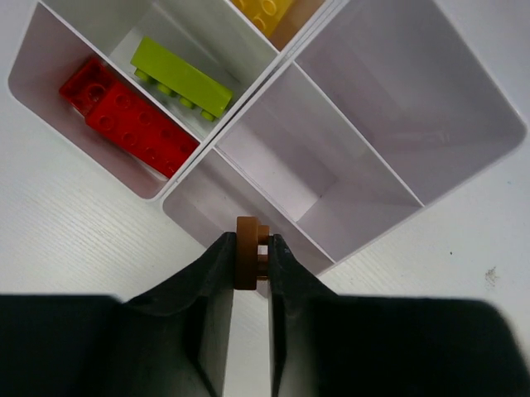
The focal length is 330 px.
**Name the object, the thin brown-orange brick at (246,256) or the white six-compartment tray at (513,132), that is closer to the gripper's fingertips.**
the thin brown-orange brick

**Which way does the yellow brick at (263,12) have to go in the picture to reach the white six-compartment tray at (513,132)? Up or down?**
down

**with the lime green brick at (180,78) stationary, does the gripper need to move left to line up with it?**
yep

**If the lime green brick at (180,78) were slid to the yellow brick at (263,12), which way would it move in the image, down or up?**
up

